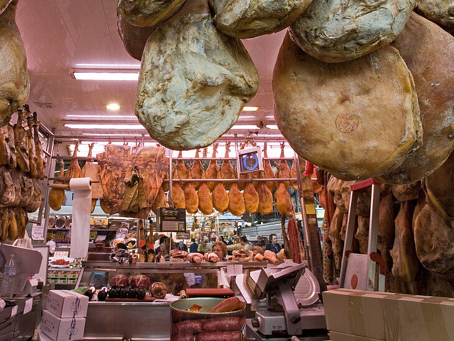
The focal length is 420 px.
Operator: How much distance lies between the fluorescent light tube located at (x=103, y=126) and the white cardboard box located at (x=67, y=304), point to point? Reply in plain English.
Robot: roughly 2.57m
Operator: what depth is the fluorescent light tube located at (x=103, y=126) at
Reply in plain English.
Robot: 4.85m from the camera.
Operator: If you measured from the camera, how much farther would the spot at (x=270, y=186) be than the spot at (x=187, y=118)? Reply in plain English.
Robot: 3.84m farther.
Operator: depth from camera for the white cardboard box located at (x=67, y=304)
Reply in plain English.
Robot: 2.48m.
